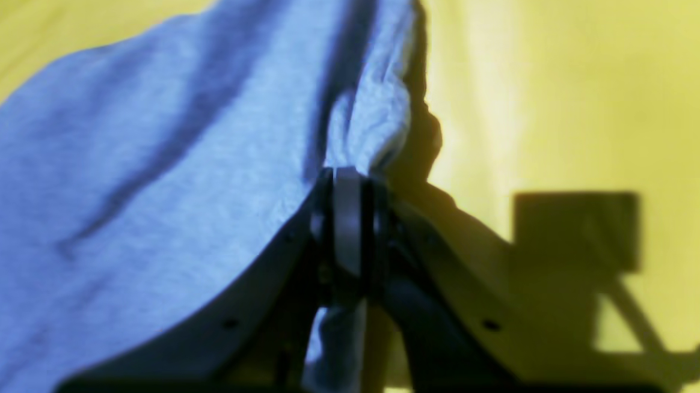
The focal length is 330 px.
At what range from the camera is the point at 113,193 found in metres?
0.179

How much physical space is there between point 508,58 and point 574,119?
1.62 inches

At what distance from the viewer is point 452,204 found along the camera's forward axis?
0.488ft

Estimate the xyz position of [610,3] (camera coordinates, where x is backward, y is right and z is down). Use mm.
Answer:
(-147, 118, -88)

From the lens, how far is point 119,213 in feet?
0.589

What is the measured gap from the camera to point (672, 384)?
0.375 ft

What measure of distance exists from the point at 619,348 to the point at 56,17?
0.409m

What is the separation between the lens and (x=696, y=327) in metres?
0.116

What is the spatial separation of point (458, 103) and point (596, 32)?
0.067 meters

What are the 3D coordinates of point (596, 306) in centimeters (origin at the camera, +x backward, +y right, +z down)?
(-12.6, 9.7, 4.3)

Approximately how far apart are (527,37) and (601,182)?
75 mm

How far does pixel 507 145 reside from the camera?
147 millimetres

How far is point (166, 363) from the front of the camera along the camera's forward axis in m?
0.049

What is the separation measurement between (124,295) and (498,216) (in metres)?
0.192

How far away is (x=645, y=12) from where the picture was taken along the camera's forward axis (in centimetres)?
14.2

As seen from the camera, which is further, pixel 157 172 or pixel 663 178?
pixel 157 172

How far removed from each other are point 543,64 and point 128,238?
225mm

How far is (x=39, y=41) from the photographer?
0.852ft

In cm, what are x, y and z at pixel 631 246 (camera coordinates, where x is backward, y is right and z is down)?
(-12.6, 11.1, 2.0)
